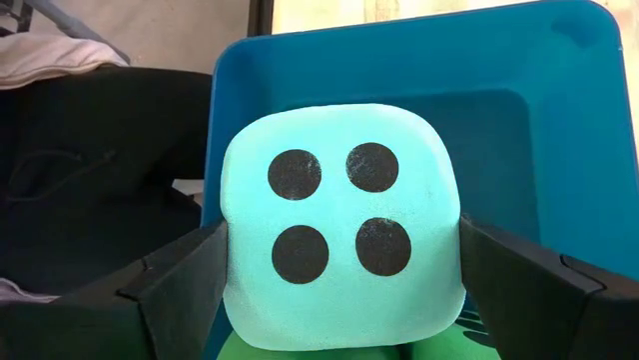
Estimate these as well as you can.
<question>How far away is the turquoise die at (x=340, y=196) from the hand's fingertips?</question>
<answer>About 1.6 cm straight-line.</answer>
